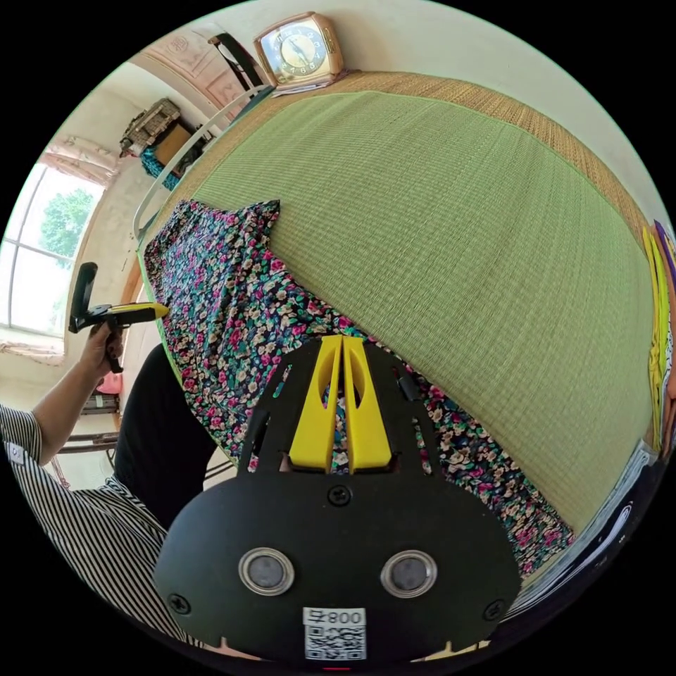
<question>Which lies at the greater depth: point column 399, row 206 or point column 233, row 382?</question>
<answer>Point column 233, row 382.</answer>
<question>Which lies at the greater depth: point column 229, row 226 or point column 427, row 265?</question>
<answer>Point column 229, row 226.</answer>
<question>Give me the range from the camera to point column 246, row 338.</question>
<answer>24.9 cm.</answer>
